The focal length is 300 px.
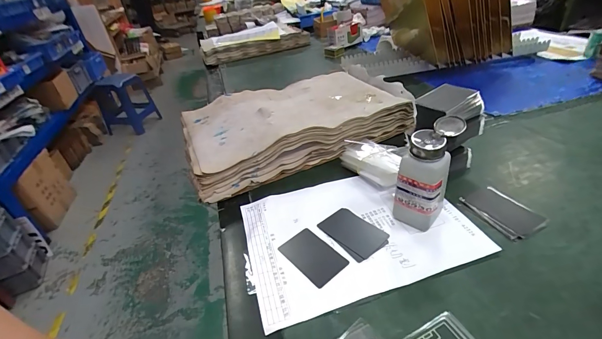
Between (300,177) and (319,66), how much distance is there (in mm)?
712

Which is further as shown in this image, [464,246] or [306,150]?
[306,150]

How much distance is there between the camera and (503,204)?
423 mm

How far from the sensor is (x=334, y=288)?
1.144ft

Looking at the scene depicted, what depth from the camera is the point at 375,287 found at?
1.127 feet

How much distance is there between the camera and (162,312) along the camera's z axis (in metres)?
1.191

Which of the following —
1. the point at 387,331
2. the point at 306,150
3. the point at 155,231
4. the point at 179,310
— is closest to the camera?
the point at 387,331

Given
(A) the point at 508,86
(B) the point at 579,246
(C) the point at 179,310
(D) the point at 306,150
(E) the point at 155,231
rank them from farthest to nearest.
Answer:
(E) the point at 155,231 → (C) the point at 179,310 → (A) the point at 508,86 → (D) the point at 306,150 → (B) the point at 579,246

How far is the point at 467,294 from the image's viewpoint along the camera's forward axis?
12.87 inches

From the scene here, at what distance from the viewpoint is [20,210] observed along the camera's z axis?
133.6 centimetres

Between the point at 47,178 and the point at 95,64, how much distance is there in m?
1.160

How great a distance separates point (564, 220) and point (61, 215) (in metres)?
2.035

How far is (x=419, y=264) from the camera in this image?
0.363m

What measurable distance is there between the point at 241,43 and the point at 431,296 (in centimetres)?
110.3

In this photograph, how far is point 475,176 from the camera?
47.8 cm

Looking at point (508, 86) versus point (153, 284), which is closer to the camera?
point (508, 86)

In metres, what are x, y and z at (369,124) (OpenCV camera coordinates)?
(0.126, -0.082, 0.554)

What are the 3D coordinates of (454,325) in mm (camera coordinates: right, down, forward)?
(152, 154, 299)

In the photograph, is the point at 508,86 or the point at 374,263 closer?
the point at 374,263

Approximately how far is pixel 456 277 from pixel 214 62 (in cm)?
110.9

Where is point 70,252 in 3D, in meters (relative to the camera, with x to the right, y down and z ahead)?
(-1.119, 0.403, 1.468)

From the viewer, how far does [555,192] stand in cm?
42.9

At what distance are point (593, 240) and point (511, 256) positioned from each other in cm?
10.2
